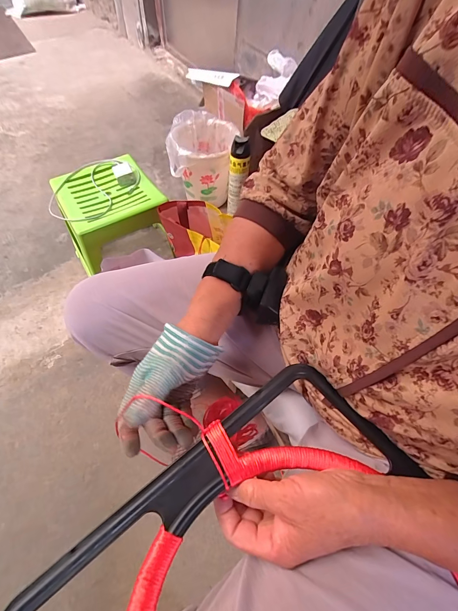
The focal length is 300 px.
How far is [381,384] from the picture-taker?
9.71 inches

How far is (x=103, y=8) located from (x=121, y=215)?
1.591 metres

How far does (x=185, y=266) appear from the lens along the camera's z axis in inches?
17.41

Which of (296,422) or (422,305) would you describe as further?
(296,422)

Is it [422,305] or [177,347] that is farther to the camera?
[177,347]

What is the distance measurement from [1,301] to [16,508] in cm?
62.6

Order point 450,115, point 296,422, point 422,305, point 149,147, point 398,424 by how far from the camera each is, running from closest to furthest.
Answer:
point 450,115 < point 422,305 < point 398,424 < point 296,422 < point 149,147

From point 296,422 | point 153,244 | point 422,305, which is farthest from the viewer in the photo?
point 153,244

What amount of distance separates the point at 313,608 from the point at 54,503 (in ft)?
2.161

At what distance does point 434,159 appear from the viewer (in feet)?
0.623

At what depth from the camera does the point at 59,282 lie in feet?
3.174

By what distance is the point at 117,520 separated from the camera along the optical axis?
0.685 feet

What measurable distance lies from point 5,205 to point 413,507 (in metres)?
1.467

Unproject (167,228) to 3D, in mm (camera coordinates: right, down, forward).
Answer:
(-163, -189, 776)

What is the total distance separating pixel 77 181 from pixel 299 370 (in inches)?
32.36

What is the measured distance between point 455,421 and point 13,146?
5.695 ft

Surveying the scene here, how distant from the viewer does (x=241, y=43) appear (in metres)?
1.201

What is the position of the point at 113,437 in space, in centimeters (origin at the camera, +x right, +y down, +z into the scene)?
(-29.3, 33.6, 69.5)

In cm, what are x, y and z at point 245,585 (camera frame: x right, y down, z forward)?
(1.3, 22.1, 21.2)

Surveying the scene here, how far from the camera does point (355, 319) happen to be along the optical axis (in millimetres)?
256

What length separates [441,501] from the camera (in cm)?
21.2

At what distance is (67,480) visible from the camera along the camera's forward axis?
635mm

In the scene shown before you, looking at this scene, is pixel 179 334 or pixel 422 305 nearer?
pixel 422 305
